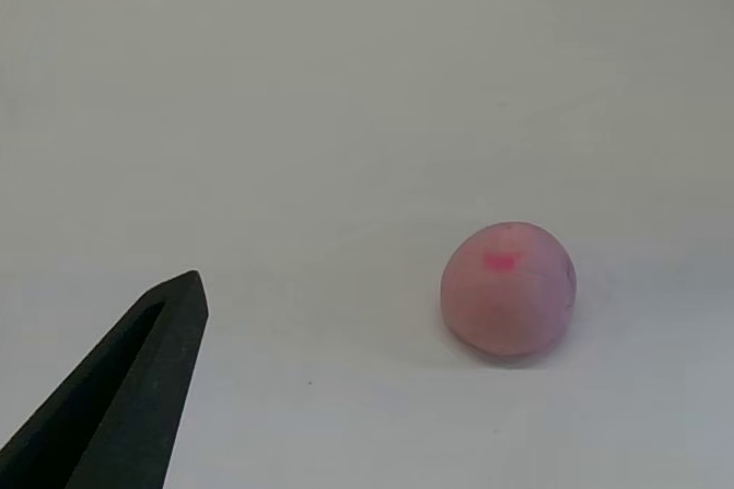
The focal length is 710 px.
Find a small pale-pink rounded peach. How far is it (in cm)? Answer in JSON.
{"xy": [507, 279], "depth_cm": 28.1}
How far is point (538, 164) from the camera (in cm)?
39.8
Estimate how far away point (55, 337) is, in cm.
31.2
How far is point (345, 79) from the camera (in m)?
0.463
